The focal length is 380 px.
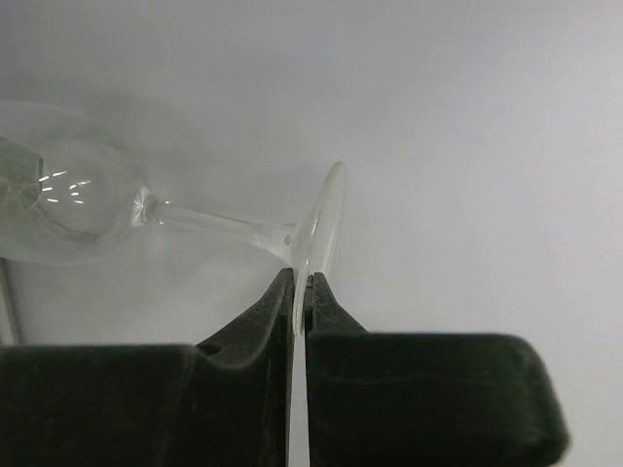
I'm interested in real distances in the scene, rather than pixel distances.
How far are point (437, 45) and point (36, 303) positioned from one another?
0.472 meters

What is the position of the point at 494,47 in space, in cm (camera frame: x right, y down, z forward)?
(11.7, -12.3, 25.4)

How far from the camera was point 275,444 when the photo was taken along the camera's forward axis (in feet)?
0.240

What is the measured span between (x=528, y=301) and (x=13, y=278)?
0.524 meters

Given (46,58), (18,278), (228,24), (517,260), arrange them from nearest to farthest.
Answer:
(517,260) → (228,24) → (46,58) → (18,278)

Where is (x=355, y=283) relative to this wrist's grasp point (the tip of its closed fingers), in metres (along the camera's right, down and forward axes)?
(0.033, 0.026, 0.160)

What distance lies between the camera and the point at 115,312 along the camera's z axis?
37.3 cm

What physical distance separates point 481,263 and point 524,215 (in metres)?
0.044

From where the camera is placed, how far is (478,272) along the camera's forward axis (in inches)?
10.88

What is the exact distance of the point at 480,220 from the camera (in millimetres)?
279

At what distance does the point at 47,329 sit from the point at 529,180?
1.616 feet

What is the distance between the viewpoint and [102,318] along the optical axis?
0.382 meters

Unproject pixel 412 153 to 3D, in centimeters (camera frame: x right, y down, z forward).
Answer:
(6.5, -5.4, 26.8)

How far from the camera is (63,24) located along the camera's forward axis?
0.364 m

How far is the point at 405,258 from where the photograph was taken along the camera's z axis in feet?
0.964

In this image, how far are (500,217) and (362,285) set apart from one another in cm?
11.5

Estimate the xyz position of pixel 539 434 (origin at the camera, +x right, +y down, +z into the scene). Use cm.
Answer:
(1.7, 1.6, 2.9)

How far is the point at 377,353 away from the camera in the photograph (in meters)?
0.033

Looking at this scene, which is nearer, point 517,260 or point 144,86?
point 517,260

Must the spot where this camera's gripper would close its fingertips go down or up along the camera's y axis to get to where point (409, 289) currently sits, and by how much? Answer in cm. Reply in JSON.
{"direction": "down", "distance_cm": 2.9}

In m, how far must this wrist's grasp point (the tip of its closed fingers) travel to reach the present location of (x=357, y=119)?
0.145

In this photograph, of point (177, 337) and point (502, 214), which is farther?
point (177, 337)

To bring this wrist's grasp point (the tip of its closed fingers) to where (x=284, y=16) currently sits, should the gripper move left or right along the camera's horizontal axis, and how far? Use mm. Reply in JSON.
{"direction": "left", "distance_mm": 21}

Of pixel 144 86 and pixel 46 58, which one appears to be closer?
pixel 144 86

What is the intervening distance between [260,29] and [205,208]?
5.67 inches

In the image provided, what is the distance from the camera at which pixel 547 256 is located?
0.968 feet

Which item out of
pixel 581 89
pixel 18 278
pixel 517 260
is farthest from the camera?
pixel 18 278
